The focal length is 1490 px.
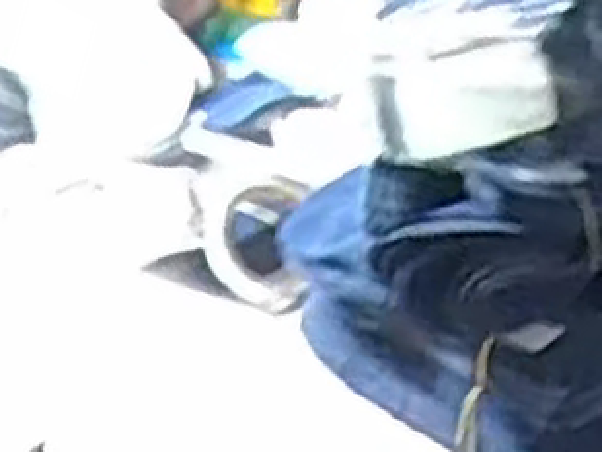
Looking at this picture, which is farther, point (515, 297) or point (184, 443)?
point (184, 443)

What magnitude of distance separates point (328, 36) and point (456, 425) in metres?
0.259

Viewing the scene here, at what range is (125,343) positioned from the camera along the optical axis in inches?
57.78

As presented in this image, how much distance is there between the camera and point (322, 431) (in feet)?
4.733

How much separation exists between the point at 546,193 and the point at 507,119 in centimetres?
5.1

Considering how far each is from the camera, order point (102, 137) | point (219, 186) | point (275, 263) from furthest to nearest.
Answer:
point (102, 137) > point (219, 186) > point (275, 263)

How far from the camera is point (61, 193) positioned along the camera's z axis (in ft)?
4.647

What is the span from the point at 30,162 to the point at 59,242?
0.088 metres

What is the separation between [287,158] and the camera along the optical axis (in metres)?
1.208

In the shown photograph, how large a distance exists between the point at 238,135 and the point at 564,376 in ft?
1.766

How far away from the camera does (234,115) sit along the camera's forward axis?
130.4cm

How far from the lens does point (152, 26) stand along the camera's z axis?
1.345 meters

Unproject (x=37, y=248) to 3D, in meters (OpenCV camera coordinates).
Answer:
(-0.254, 0.021, 1.445)

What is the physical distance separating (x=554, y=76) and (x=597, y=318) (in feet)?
0.483

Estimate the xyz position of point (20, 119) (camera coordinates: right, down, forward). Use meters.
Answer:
(-0.259, -0.098, 1.379)

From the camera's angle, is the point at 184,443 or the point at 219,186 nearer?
the point at 219,186

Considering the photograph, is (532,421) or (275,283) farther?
(275,283)

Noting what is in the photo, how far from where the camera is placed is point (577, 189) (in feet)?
2.812

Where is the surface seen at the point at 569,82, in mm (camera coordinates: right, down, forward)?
(150, -80, 825)

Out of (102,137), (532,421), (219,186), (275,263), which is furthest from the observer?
(102,137)

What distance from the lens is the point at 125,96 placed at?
1352 millimetres

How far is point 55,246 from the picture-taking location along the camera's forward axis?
56.77 inches

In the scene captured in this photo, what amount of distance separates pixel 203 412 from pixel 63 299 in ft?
0.581
